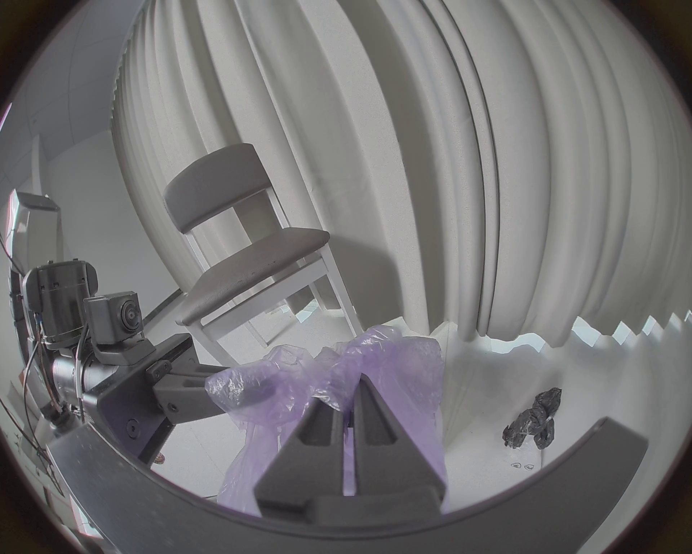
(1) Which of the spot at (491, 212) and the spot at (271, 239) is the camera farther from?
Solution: the spot at (271, 239)
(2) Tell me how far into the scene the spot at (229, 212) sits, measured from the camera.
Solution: 69.1 cm
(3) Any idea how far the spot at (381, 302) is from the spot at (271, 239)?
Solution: 41.9 cm
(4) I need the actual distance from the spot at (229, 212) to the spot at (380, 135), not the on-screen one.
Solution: 67.7 cm
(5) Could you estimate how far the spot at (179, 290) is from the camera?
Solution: 219.3 cm
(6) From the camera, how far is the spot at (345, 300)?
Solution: 49.3 cm
